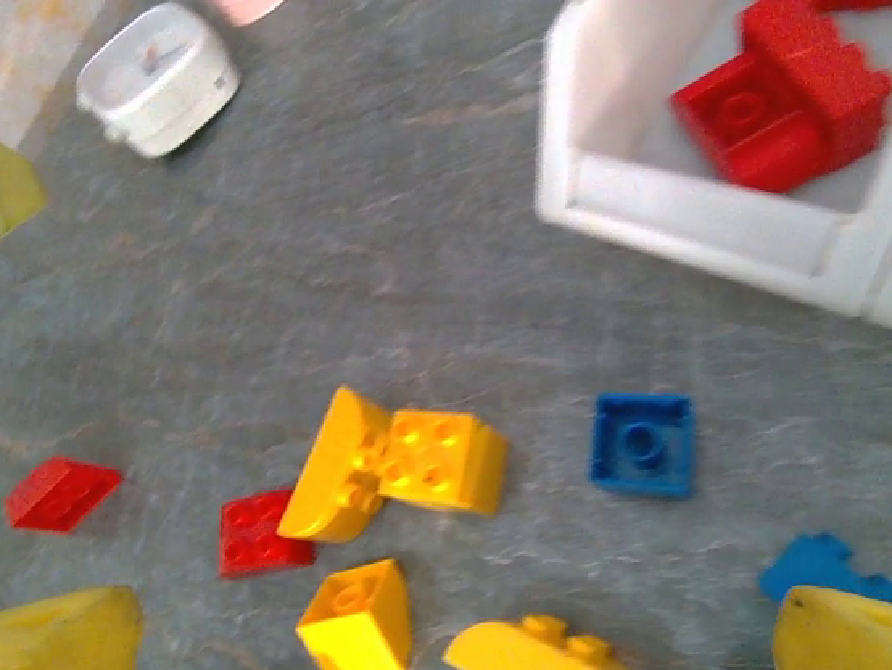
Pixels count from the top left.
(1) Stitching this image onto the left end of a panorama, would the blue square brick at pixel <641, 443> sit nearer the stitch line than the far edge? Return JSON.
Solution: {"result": "yes"}
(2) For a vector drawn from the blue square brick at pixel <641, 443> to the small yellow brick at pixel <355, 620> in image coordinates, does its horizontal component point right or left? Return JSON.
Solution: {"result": "left"}
